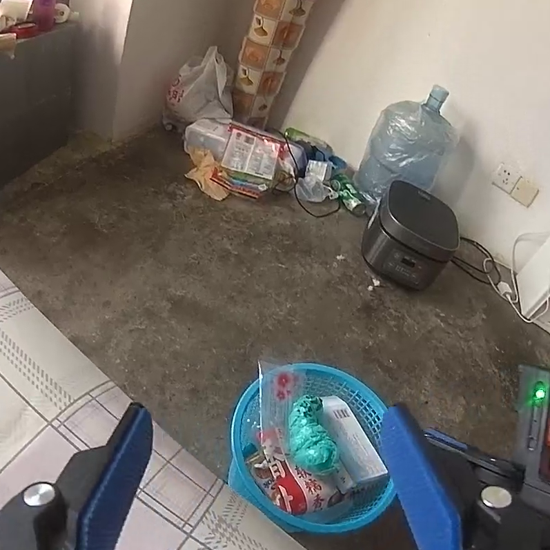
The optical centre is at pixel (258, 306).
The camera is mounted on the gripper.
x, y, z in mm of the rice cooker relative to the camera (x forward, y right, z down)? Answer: (1037, 385, -163)
